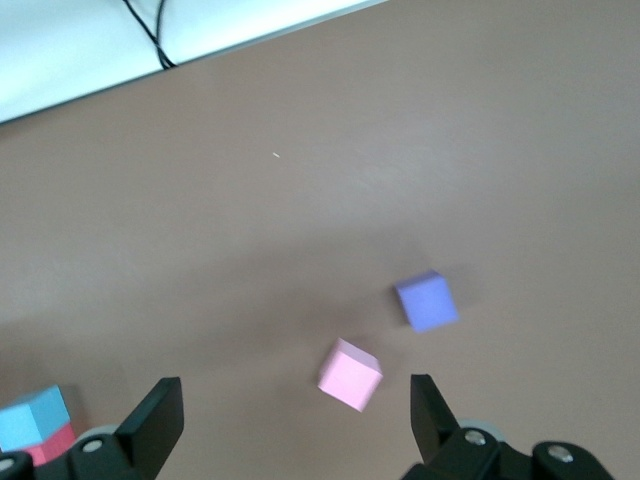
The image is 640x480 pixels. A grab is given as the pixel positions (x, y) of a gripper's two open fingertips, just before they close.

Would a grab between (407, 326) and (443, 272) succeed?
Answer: Yes

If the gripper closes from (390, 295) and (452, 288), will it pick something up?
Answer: Yes

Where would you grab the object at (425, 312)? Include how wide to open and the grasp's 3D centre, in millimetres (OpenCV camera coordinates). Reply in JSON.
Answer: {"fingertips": [[395, 309], [452, 290]], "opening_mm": 81, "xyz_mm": [139, 80, 531]}

